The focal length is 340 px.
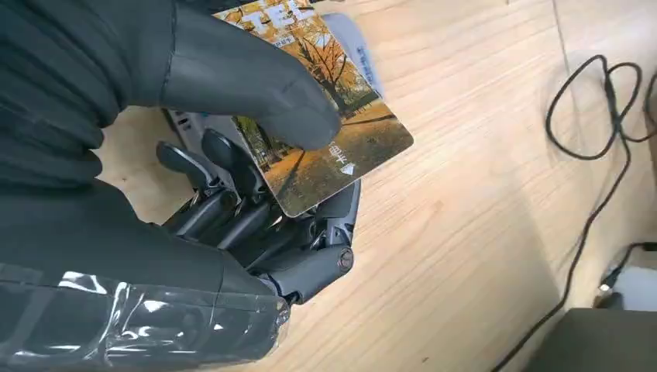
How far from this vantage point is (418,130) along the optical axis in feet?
0.933
